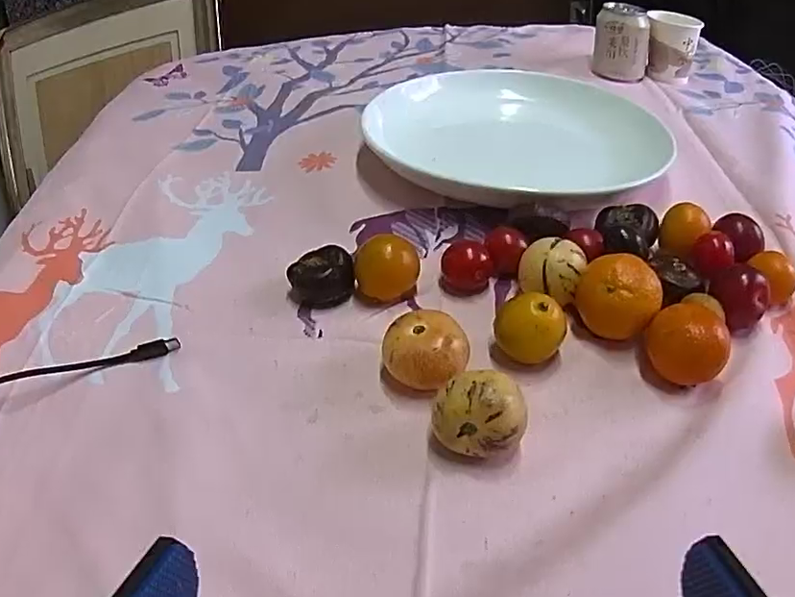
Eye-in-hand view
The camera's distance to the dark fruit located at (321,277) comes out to 33.6 centimetres.
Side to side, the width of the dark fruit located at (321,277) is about 3.9 centimetres.
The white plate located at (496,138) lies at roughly 48.4 centimetres from the camera.
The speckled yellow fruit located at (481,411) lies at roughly 24.9 centimetres from the camera.
